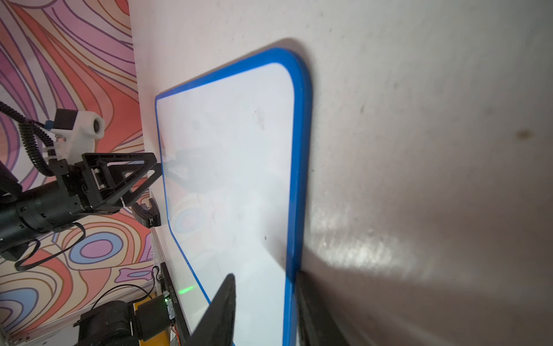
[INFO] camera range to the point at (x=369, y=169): 65 mm
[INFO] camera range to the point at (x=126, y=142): 512 mm
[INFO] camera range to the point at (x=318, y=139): 79 mm
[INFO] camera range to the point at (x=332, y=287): 88 mm
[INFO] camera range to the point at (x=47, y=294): 541 mm
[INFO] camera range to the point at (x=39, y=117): 410 mm
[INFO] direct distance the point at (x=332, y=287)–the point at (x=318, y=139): 62 mm
